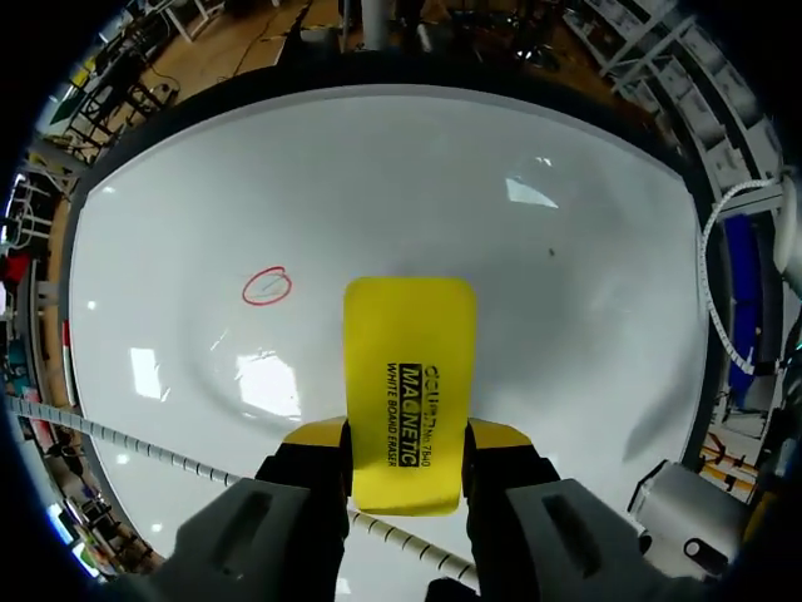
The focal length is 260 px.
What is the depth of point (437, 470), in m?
0.095
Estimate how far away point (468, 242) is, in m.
0.154
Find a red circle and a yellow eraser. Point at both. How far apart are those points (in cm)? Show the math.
Red circle: pixel (277, 270), depth: about 14.5 cm
Yellow eraser: pixel (410, 326), depth: about 9.4 cm
Gap across the image: about 8.5 cm
Depth gap = 14.5 - 9.4 = 5.1 cm
Distance = sqrt(gap across the image^2 + depth gap^2) = sqrt(8.5^2 + 5.1^2) = 9.9 cm
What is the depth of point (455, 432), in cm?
9.6
